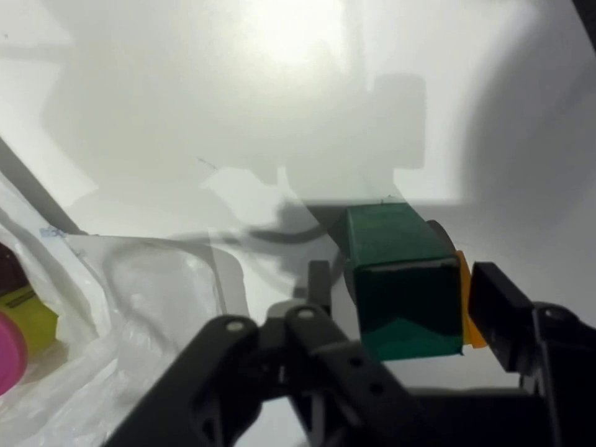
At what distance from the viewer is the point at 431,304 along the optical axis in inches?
5.73

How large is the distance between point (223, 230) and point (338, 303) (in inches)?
3.12

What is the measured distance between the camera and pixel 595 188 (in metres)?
0.242

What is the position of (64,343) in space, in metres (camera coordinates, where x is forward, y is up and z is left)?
(0.258, -0.066, 0.128)

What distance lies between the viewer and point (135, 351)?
0.246m

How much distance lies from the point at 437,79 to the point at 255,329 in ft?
0.585

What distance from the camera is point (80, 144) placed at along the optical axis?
0.850 feet

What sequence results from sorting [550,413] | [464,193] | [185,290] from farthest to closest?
[464,193]
[185,290]
[550,413]

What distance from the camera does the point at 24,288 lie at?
26.2 centimetres

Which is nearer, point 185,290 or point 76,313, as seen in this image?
point 185,290

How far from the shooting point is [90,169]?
0.859 feet

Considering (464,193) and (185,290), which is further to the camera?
(464,193)

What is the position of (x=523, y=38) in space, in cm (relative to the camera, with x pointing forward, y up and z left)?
(22.8, 9.5, -11.5)

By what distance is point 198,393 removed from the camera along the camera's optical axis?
93 mm

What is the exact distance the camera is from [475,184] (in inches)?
9.71

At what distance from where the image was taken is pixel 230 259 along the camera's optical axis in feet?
0.875

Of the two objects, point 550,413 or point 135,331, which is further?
point 135,331

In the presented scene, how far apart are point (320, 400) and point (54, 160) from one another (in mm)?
226

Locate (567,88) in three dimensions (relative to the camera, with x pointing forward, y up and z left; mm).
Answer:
(232, 71, -141)

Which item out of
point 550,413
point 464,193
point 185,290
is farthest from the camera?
point 464,193

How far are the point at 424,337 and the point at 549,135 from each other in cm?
15.4

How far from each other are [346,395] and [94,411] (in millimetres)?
237

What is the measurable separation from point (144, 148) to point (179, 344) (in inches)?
4.27
